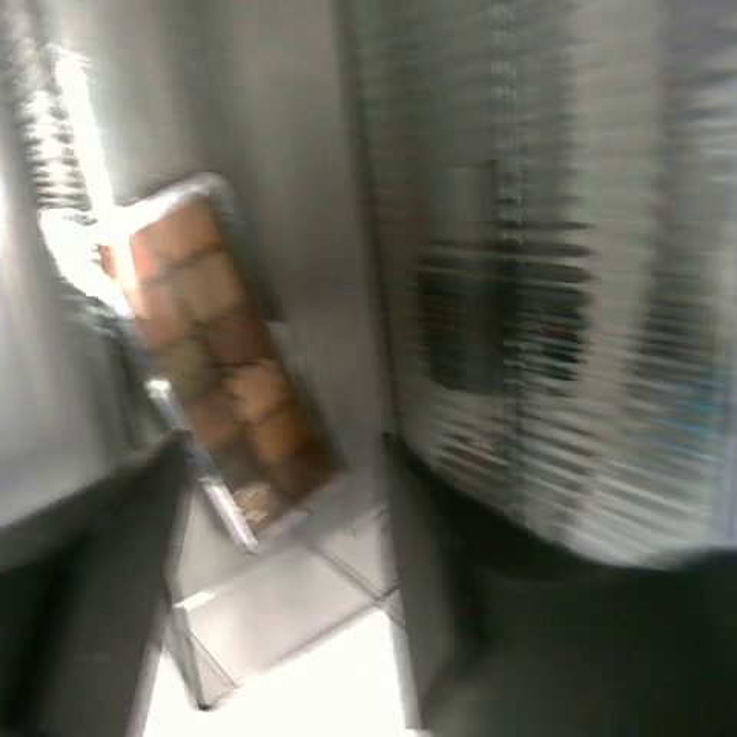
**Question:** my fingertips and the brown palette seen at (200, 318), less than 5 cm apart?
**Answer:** No

